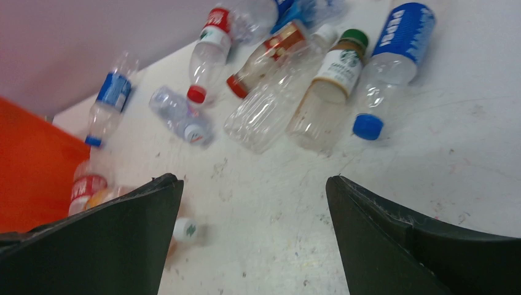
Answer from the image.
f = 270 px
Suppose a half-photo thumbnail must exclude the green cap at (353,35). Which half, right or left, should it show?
Left
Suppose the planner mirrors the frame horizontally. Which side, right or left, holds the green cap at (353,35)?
Left
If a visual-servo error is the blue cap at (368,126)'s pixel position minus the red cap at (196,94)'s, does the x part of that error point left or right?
Right
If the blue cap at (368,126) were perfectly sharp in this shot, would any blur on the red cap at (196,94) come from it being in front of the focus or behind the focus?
Behind the focus
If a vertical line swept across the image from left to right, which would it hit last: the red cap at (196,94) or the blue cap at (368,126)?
The blue cap
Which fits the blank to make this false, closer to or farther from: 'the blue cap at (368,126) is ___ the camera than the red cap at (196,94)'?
Farther from
